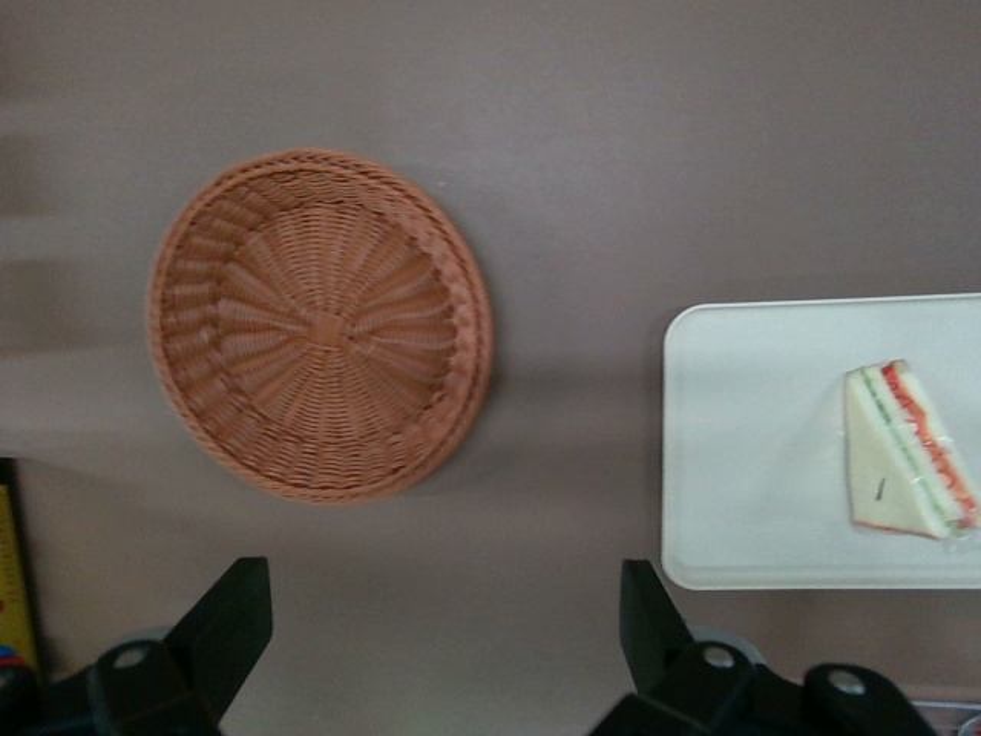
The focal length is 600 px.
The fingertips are 37.6 cm off the table.
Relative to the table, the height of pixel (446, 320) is 1.6 cm.
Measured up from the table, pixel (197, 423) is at 5.2 cm.
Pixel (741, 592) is 0.0 cm above the table.
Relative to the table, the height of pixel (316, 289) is 1.6 cm.
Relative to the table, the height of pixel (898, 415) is 3.9 cm.
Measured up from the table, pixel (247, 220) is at 2.5 cm.
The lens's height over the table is 52.3 cm.
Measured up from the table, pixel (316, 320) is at 1.5 cm.
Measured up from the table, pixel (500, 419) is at 0.0 cm.
